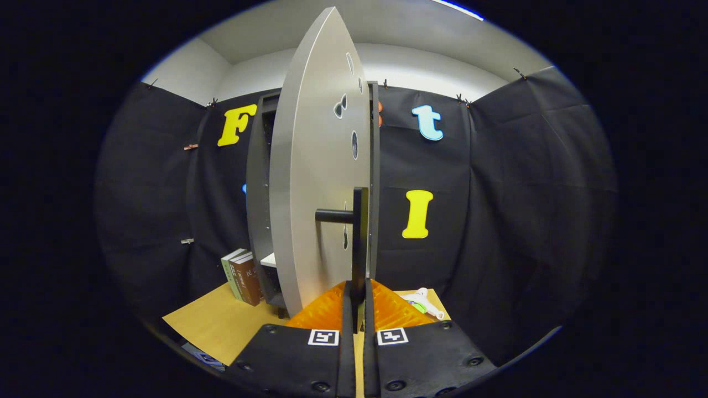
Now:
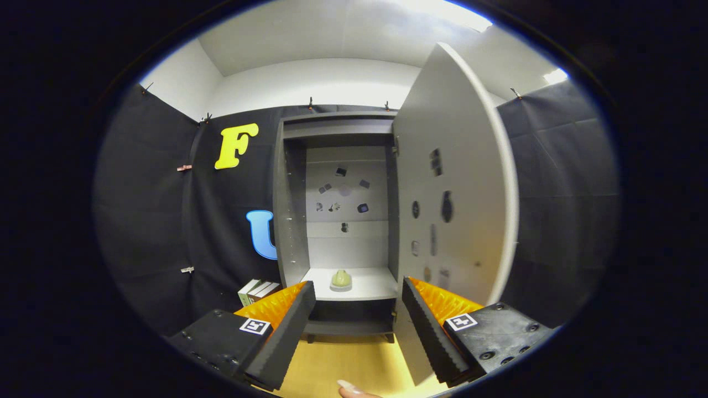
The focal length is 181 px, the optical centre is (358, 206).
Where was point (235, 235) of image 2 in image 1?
[232, 207]
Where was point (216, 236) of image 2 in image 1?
[215, 208]
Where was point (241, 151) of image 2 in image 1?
[241, 129]
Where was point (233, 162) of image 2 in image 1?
[234, 139]
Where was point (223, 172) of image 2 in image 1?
[225, 149]
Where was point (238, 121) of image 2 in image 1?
[240, 103]
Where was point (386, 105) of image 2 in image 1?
[384, 83]
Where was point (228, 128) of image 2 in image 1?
[231, 110]
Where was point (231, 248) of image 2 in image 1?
[227, 219]
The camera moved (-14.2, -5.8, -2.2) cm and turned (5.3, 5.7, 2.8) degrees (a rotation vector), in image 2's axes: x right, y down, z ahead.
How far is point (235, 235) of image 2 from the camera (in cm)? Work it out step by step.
Match in image 1: (232, 207)
Lens distortion: too large to triangulate
Depth ≈ 78.1 cm
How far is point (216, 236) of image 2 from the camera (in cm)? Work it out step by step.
Match in image 1: (215, 208)
Lens distortion: too large to triangulate
Depth ≈ 75.7 cm
